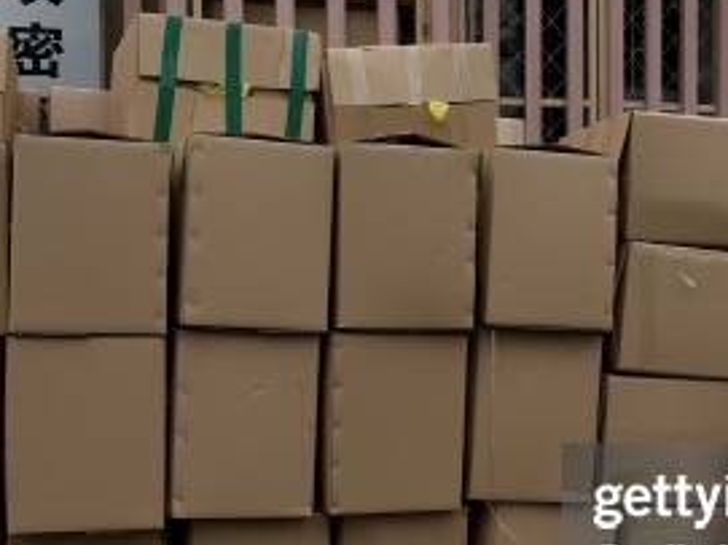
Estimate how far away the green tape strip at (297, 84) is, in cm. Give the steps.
Edge pixels: (302, 29), (294, 140)
True span ≈ 37.2 cm
Apparent span = √((302 - 294)² + (140 - 29)²) = 111 px
Focal length ≈ 1040 px
Depth = focal length · true span / apparent span = 1040 · 37.2 / 111 = 348.5 cm
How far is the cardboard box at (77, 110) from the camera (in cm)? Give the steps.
Edge pixels: (46, 109), (109, 109)
True span ≈ 22.7 cm
Apparent span = 109 - 46 = 63 px
Depth = focal length · true span / apparent span = 1040 · 22.7 / 63 = 374.7 cm
